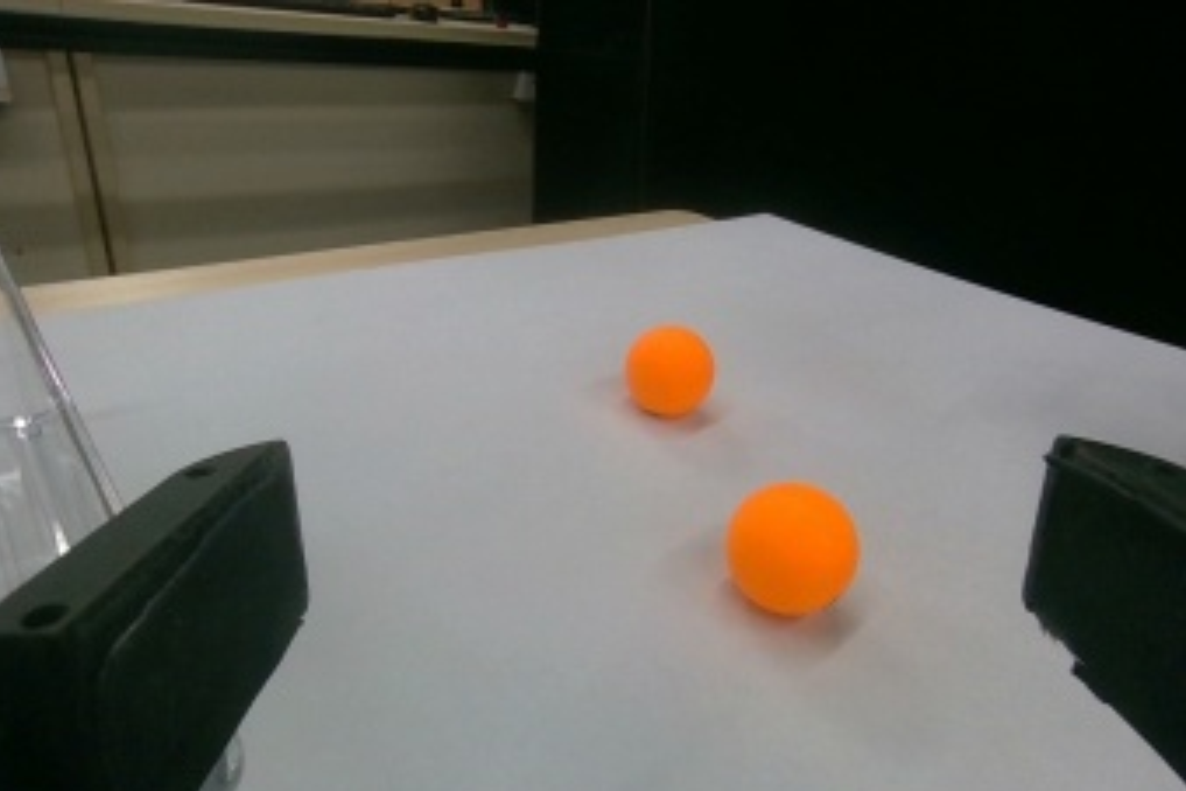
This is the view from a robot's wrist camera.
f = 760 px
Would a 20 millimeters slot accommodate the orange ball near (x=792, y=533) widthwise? No
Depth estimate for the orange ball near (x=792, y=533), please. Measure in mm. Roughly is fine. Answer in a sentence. I'd say 219 millimeters.
